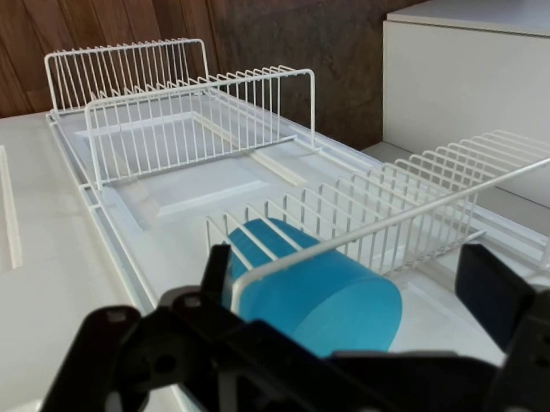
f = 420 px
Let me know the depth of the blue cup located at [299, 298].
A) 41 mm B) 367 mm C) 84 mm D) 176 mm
D) 176 mm
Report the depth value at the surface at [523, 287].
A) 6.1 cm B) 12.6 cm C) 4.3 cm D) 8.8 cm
B) 12.6 cm
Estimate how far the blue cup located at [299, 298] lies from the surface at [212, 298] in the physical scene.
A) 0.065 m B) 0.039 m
A) 0.065 m
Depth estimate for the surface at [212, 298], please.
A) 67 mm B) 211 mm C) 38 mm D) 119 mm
D) 119 mm
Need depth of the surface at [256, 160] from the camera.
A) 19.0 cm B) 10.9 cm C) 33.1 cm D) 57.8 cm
D) 57.8 cm
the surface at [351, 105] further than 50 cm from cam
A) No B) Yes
B) Yes
